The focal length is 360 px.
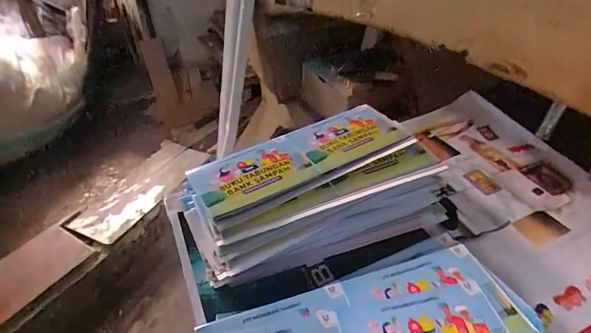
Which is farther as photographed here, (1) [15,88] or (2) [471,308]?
(1) [15,88]

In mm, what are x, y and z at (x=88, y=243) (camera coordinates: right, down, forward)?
(-755, 282, 1309)

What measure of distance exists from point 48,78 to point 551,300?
7.443 ft

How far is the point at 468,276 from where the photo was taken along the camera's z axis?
38.5 centimetres

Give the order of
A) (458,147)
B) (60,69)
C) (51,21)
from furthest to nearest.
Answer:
(51,21) → (60,69) → (458,147)

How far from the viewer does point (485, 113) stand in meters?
0.664

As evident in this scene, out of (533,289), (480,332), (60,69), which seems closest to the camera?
(480,332)

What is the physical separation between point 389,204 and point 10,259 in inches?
58.44

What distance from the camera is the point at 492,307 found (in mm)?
358

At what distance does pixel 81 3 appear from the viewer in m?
1.967

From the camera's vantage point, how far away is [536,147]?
597 mm

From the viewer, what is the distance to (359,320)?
0.353 meters

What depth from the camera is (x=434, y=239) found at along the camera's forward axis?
44.2cm

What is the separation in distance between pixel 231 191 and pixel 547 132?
1.731ft

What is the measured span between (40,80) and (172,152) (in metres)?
0.928

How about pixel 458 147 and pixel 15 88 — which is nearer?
pixel 458 147

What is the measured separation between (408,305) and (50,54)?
2.194 metres

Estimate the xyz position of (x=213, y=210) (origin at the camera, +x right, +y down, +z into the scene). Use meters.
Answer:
(-0.098, 0.052, 0.428)

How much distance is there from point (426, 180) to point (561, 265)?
0.621ft

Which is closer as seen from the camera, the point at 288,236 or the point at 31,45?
the point at 288,236

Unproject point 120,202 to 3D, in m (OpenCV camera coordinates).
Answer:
(-0.699, 0.144, 1.433)

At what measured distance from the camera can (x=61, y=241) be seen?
133.6 centimetres

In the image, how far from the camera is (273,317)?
35.9 centimetres
